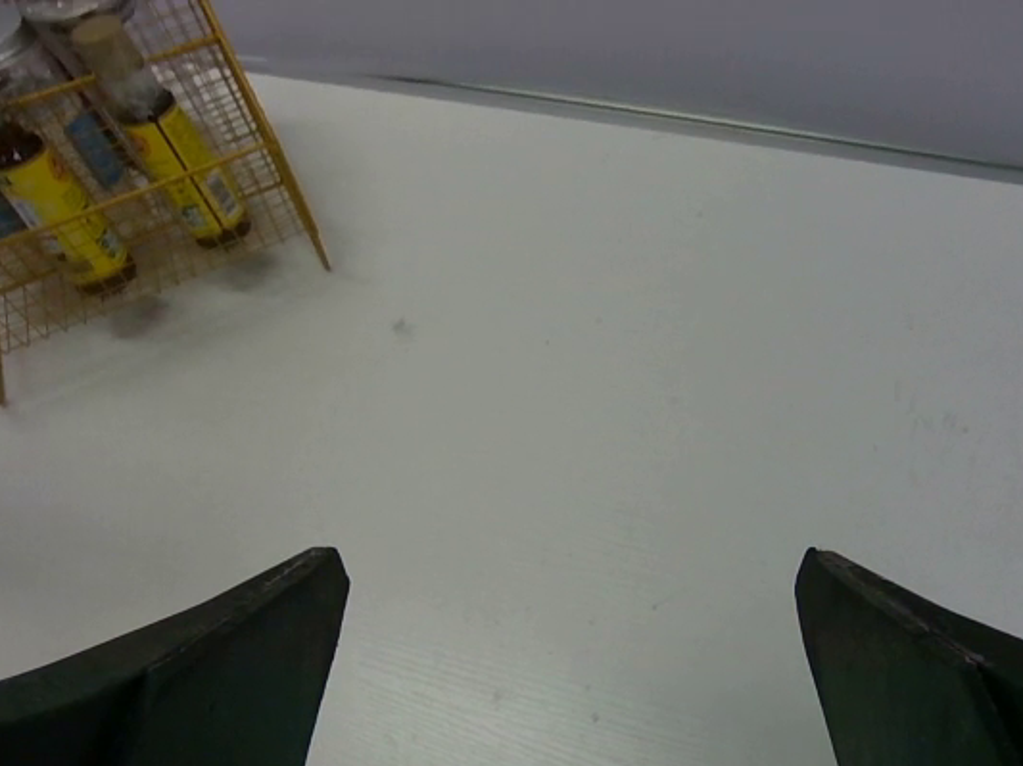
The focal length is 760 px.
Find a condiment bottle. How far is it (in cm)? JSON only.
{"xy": [23, 164], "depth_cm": 45.2}
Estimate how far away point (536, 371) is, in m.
0.510
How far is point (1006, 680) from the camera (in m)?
0.079
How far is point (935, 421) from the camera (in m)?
0.466
